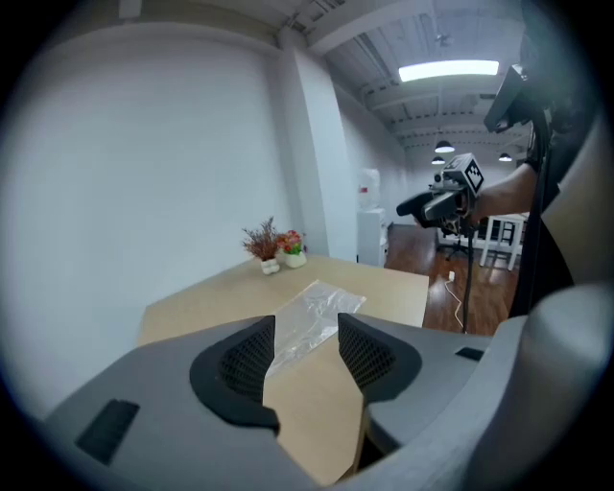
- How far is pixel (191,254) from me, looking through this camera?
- 76.6cm.
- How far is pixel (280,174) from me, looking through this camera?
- 115.2cm.
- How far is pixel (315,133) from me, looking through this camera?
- 101.8cm.
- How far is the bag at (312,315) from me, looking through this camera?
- 44.1cm.
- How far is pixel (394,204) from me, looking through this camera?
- 358.8cm.
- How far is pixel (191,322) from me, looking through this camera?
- 45.9cm.
